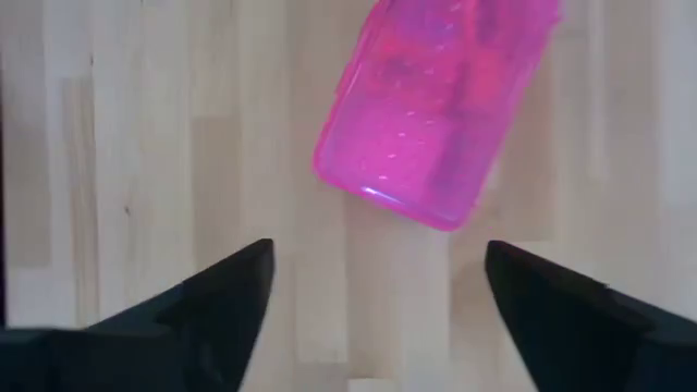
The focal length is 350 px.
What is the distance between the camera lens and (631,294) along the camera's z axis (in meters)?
0.309

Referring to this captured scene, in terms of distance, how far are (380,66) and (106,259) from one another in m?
0.311

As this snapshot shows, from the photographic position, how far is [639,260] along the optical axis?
0.308 meters

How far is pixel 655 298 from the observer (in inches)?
12.12

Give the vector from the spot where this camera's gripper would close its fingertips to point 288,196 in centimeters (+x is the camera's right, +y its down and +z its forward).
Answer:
(-6.4, -1.8, 21.0)

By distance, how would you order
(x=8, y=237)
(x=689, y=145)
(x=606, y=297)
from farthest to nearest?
1. (x=8, y=237)
2. (x=689, y=145)
3. (x=606, y=297)

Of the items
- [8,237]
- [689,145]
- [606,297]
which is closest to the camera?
[606,297]

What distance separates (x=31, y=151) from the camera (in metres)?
0.330

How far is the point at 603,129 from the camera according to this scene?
30.7cm

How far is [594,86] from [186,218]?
1.264 feet

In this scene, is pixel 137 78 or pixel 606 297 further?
pixel 137 78

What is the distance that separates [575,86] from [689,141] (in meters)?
0.109

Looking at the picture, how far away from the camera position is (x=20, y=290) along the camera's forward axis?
334mm

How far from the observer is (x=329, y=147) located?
310mm

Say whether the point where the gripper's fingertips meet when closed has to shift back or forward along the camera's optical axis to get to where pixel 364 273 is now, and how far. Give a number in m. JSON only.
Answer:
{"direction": "forward", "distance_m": 0.209}

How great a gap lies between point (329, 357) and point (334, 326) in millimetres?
30

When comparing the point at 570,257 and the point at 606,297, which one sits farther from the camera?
the point at 570,257

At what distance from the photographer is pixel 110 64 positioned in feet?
1.066

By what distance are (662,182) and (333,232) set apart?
0.964 ft

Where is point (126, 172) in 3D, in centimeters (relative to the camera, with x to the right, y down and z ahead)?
(-20.6, -2.2, 32.6)

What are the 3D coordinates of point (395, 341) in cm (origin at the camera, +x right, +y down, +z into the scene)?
(4.4, 13.1, 31.7)

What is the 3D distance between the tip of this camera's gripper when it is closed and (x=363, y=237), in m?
0.209

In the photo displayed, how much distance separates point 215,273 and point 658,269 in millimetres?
385

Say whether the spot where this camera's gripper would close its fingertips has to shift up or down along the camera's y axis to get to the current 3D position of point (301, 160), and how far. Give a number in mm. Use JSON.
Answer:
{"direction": "up", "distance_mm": 51}

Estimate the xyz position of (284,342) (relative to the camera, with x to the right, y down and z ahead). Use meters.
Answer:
(-0.057, 0.134, 0.322)

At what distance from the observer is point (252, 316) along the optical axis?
0.286 ft
